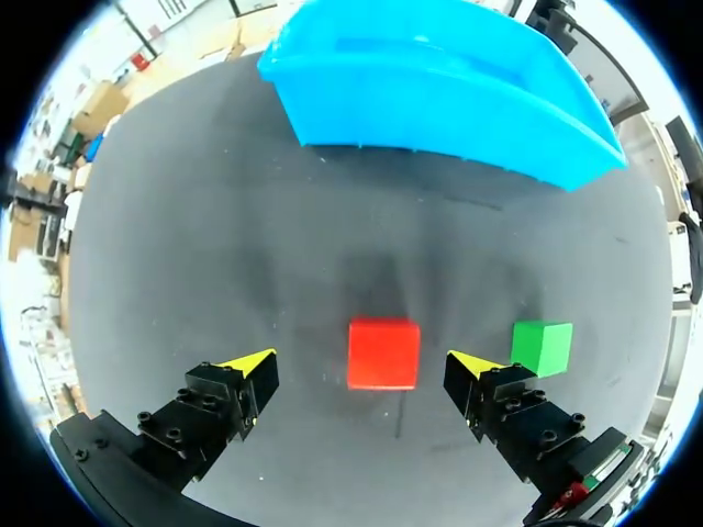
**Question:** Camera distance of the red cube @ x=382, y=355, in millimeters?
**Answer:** Maybe 91 mm.

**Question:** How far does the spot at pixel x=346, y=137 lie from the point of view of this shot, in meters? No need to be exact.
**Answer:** I'd say 0.12 m.

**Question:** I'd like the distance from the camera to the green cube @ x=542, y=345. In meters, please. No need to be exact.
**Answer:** Its depth is about 0.09 m.

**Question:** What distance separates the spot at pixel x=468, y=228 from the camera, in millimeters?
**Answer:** About 126 mm from the camera.

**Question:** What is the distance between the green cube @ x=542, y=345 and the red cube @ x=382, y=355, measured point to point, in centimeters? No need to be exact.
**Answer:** Estimated: 9 cm.

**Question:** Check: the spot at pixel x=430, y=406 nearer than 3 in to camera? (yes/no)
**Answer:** No

